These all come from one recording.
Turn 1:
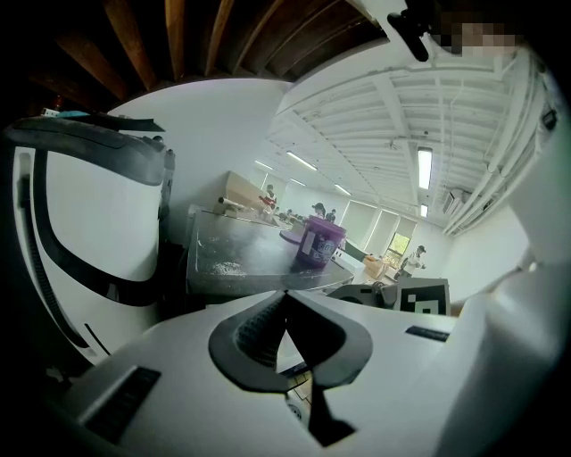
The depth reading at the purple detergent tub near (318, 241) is 466 mm.
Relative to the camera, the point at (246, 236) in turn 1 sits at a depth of 519 mm.
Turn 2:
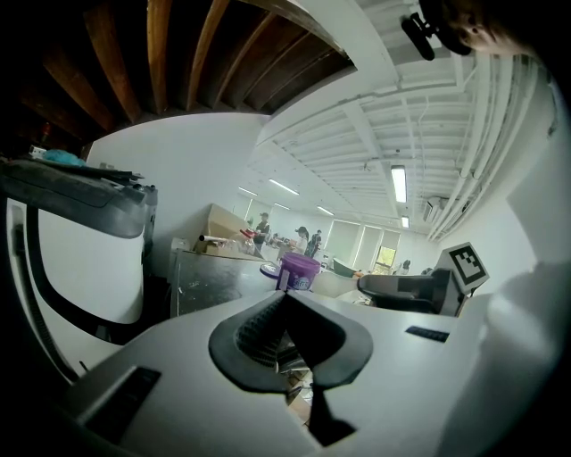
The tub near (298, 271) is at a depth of 480 mm.
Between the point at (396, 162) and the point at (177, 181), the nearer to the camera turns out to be the point at (177, 181).
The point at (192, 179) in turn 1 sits 1221 mm from the camera.
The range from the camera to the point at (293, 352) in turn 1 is 261 mm.
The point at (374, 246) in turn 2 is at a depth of 4634 mm.
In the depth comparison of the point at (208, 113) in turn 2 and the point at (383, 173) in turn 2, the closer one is the point at (208, 113) in turn 2.
